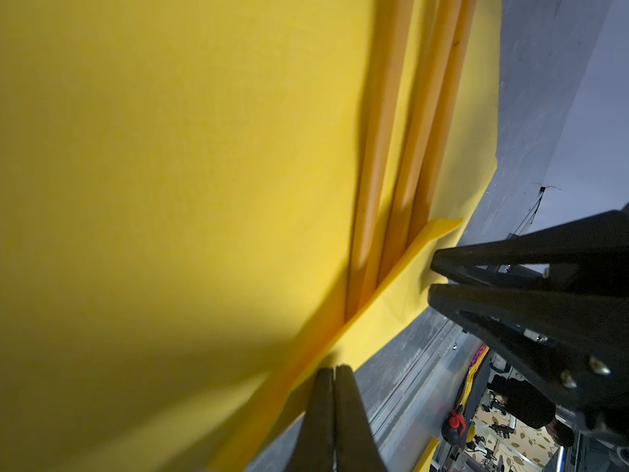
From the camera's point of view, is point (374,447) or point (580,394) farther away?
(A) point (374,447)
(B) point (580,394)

(B) point (580,394)

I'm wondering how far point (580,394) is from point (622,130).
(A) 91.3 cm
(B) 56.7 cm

(B) 56.7 cm

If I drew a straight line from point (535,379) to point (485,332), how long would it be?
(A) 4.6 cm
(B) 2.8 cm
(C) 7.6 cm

(B) 2.8 cm

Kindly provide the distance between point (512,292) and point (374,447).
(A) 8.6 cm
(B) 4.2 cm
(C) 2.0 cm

(A) 8.6 cm

